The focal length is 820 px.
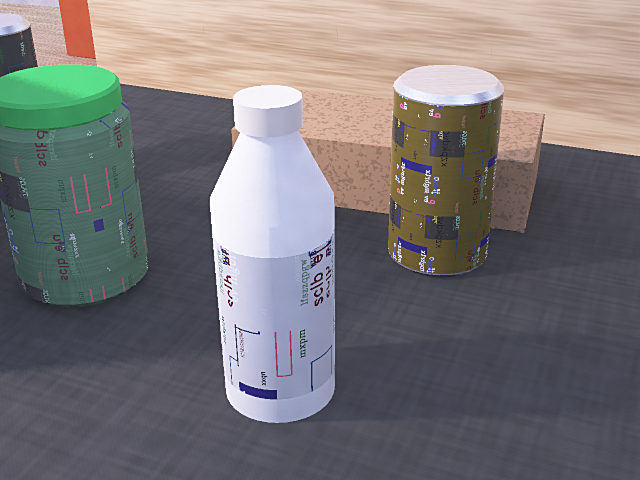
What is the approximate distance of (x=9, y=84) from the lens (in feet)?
1.54

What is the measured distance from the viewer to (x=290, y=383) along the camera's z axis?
1.313ft

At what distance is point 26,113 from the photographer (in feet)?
1.45

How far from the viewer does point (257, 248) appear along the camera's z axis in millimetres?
363

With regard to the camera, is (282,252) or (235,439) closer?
(282,252)

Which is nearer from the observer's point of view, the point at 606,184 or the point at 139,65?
the point at 606,184

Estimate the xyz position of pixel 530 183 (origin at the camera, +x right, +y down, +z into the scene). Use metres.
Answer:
(0.144, -0.039, 0.562)

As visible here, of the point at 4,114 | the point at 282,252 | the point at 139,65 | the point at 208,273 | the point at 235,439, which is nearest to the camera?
the point at 282,252

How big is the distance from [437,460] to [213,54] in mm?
620

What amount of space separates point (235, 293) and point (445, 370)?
0.439 ft

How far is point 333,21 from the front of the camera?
826mm

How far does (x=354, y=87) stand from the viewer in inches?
33.46

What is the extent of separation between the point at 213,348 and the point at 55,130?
148 millimetres

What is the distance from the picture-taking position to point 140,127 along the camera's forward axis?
76.5 cm

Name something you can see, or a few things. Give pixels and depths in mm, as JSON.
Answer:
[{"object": "bottle", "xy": [274, 263], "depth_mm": 366}, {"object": "jar", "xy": [70, 185], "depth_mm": 460}]

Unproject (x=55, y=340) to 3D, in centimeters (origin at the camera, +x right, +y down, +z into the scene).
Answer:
(-15.2, 5.8, 47.4)

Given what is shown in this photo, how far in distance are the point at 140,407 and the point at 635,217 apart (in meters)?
0.38

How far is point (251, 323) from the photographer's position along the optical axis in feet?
1.26
